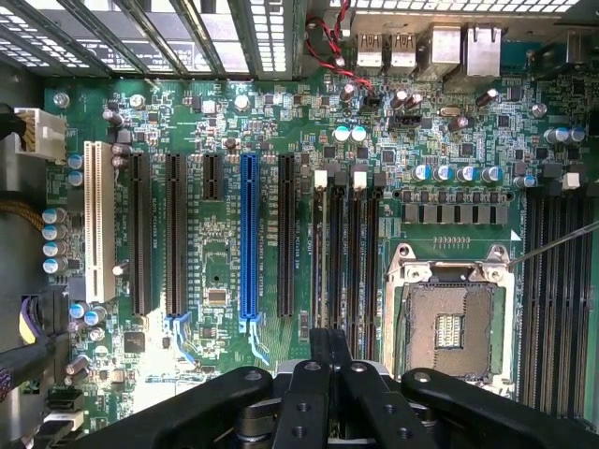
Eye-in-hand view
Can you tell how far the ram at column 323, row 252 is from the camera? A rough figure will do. 0.21 m.
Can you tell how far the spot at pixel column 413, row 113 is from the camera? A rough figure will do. 0.21 m.
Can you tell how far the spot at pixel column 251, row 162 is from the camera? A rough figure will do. 0.20 m.
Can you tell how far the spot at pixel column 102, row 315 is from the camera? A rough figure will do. 0.21 m.
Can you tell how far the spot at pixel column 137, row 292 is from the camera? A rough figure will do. 0.20 m.
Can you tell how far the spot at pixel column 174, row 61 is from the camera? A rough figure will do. 0.19 m.
